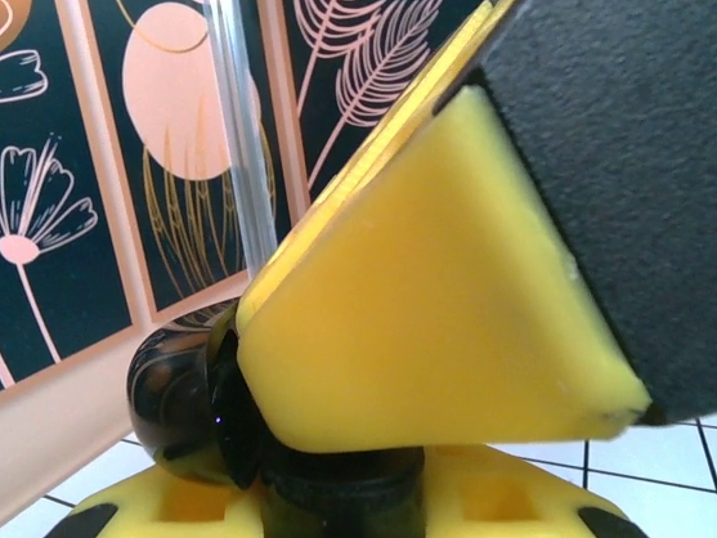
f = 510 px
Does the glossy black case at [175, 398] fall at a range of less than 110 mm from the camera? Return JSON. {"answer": true}
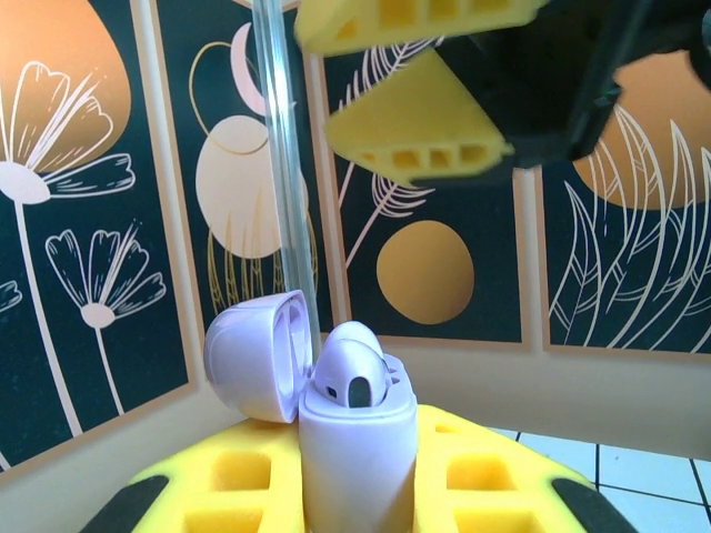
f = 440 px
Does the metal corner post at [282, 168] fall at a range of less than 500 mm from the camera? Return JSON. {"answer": false}
